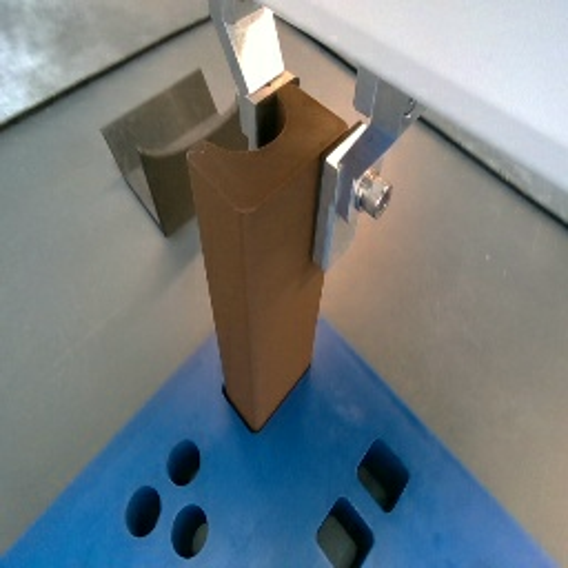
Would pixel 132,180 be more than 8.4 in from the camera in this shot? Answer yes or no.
yes

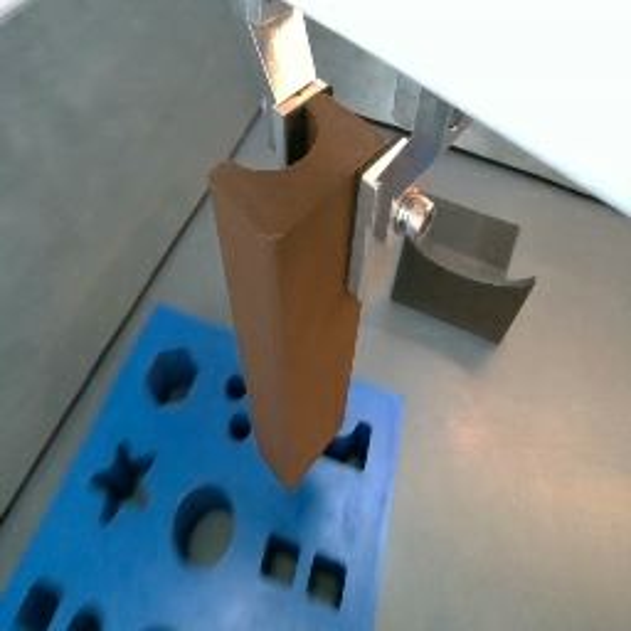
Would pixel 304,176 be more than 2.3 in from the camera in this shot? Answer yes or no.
yes

